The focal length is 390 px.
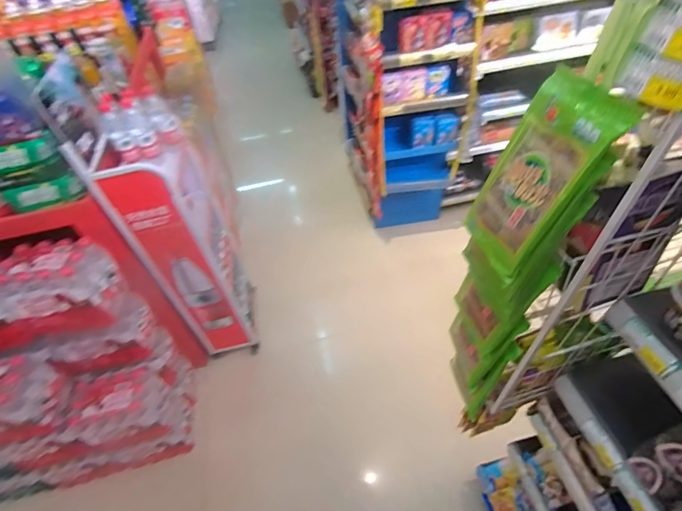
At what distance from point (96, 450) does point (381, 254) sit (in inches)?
58.09

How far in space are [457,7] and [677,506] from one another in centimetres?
150.7

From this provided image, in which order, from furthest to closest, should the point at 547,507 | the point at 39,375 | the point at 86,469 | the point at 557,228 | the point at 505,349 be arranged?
the point at 86,469 > the point at 39,375 > the point at 547,507 > the point at 505,349 > the point at 557,228

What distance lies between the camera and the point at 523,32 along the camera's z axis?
172.6cm

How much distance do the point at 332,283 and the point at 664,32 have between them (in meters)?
1.971

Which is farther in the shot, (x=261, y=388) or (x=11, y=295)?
(x=261, y=388)

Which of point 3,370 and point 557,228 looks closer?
point 557,228

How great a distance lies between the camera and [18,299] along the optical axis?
1036mm

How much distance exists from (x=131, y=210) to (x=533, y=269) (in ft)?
3.580

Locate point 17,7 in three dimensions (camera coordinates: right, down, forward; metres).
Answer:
(-1.331, -1.022, 1.596)

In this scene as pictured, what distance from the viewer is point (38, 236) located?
109.1cm

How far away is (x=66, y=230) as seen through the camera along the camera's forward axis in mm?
1097

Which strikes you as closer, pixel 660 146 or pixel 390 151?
pixel 660 146

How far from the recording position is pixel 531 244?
1.629 ft

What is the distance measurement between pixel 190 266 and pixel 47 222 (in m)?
0.408

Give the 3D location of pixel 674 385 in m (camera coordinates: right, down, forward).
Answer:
(0.466, 0.181, 0.540)

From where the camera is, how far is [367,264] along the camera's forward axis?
2170 mm

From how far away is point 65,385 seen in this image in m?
1.199

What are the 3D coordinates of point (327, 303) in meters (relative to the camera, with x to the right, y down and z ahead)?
(-0.073, 0.277, 2.222)

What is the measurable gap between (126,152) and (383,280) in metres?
1.330

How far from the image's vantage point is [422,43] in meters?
1.432

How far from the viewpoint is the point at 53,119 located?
967mm

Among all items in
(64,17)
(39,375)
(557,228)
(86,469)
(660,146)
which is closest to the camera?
(660,146)
